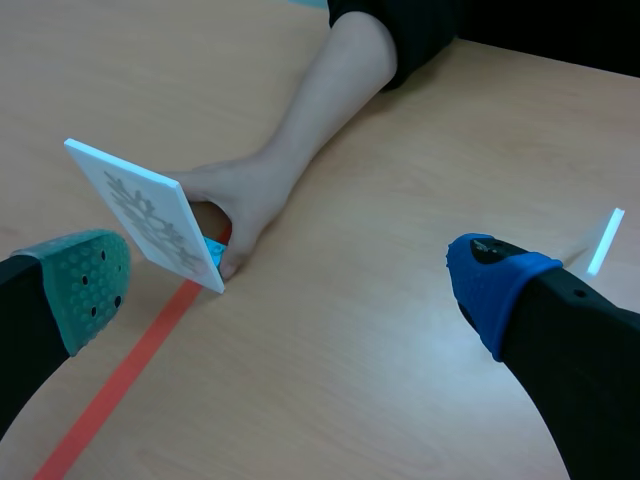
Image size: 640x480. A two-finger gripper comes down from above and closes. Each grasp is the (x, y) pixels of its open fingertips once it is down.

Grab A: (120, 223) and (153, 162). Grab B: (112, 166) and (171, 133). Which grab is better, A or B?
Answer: A

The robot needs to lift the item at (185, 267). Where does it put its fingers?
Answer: [[99, 204], [133, 161]]

